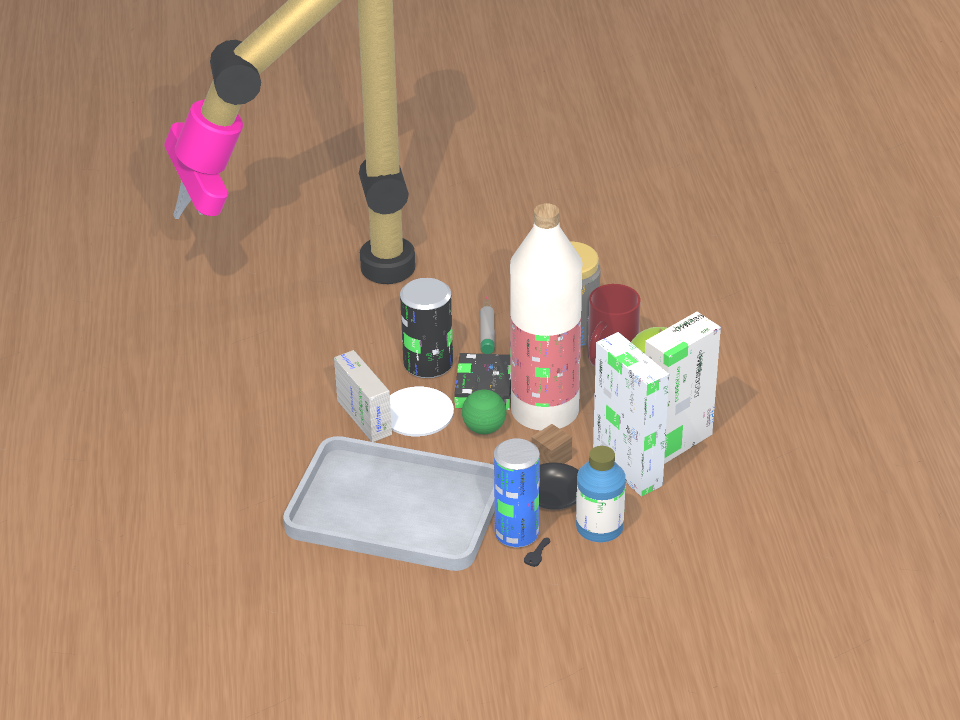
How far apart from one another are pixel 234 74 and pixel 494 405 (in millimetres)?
530

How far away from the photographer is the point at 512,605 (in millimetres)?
2319

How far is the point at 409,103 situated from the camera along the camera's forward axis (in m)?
3.162

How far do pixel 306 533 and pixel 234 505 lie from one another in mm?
115

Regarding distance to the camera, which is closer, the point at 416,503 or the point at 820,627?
the point at 820,627

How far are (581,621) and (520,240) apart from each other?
746 millimetres

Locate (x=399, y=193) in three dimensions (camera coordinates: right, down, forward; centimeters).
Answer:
(-10.9, -22.5, 270.9)

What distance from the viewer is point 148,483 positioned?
8.165 ft

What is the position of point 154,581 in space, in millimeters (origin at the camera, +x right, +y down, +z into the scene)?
(-383, 261, 2358)

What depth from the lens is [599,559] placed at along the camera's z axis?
2.375 meters

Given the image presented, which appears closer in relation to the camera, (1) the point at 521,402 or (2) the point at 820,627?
(2) the point at 820,627

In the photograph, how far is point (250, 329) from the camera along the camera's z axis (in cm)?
272.4

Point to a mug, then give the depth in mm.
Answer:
[612, 314], 2587 mm

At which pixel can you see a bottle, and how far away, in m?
[600,496], 2.350 m

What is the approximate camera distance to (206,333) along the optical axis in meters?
2.719

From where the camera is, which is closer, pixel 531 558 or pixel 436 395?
pixel 531 558

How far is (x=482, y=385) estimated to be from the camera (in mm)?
2586

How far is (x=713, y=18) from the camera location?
335.5 cm

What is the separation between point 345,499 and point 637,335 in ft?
1.457
